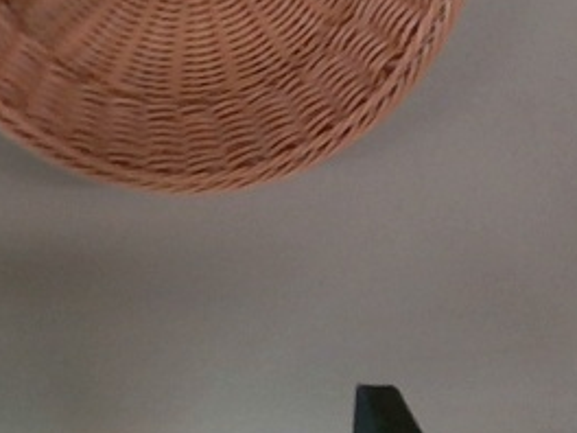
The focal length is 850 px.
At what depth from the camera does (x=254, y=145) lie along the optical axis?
47.7 centimetres

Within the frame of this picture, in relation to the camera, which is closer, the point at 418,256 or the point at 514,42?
the point at 514,42

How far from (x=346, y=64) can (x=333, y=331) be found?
0.661 feet

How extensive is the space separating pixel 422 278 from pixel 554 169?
108 millimetres

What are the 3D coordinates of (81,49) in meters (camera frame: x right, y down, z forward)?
(-0.117, -0.095, 0.465)

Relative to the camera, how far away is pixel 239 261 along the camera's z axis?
55.9cm

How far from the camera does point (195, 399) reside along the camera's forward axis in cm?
60.8

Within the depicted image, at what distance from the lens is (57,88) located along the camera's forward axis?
1.513ft

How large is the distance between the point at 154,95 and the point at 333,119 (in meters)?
0.104

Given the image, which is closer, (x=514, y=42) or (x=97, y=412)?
(x=514, y=42)

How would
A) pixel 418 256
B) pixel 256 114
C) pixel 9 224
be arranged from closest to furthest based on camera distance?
1. pixel 256 114
2. pixel 9 224
3. pixel 418 256

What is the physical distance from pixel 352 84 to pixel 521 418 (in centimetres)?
30.8

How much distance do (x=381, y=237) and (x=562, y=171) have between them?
0.119 meters

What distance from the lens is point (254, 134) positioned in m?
0.480

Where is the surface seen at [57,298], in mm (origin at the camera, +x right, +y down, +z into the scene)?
(-153, 54, 556)

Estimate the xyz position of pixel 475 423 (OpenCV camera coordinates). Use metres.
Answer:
(0.130, 0.145, 0.646)

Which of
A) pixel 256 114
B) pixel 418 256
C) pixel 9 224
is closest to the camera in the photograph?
pixel 256 114

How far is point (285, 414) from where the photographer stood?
24.52 inches

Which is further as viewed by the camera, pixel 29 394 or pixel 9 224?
pixel 29 394

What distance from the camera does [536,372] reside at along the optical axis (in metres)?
0.631

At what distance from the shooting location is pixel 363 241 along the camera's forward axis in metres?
0.563

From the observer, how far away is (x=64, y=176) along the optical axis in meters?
0.516

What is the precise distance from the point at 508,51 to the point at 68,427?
38.9cm
